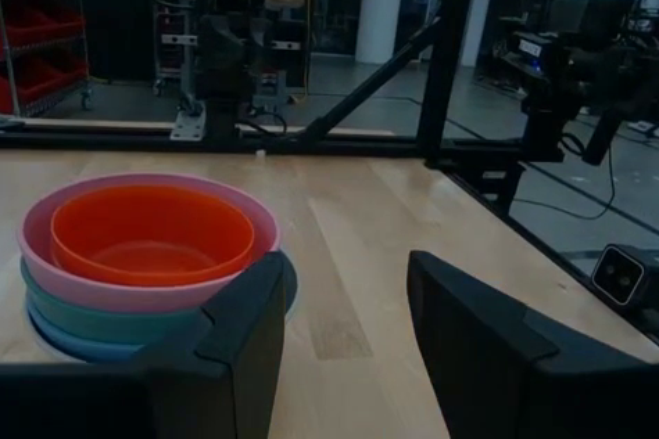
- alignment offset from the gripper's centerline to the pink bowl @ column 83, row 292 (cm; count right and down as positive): [-12, 7]
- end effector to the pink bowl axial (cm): 9
